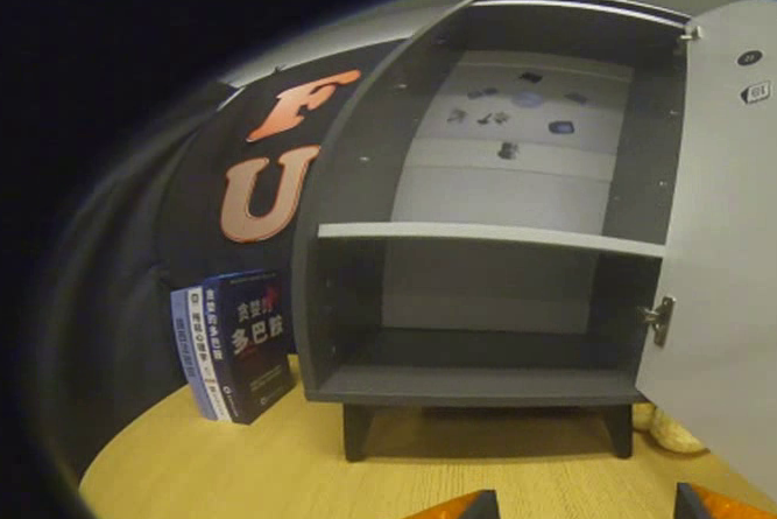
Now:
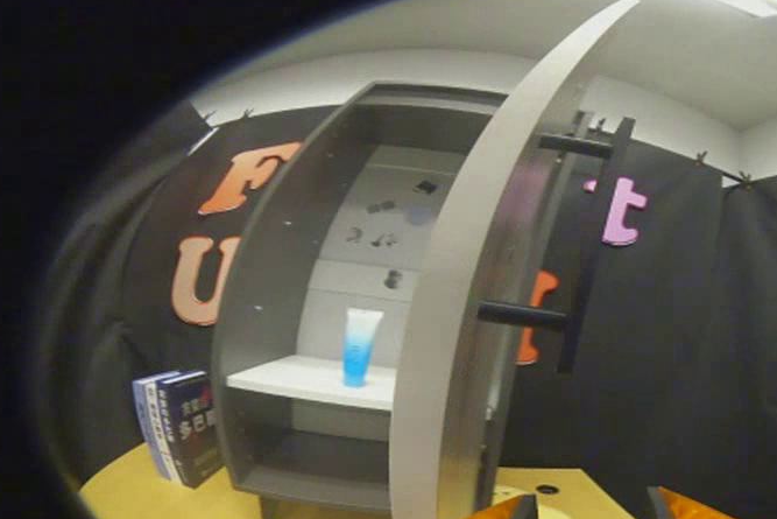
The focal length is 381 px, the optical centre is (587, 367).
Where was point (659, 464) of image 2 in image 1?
out of view
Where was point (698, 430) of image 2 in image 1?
out of view
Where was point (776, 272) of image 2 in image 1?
out of view
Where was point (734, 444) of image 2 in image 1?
out of view
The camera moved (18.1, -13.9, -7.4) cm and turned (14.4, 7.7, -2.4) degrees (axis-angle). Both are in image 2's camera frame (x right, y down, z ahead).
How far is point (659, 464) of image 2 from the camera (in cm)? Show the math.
In image 1: out of view, so can't triangulate
Depth by eye ≈ 130.1 cm
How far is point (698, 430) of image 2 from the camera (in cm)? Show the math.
In image 1: out of view, so can't triangulate
Depth by eye ≈ 131.2 cm
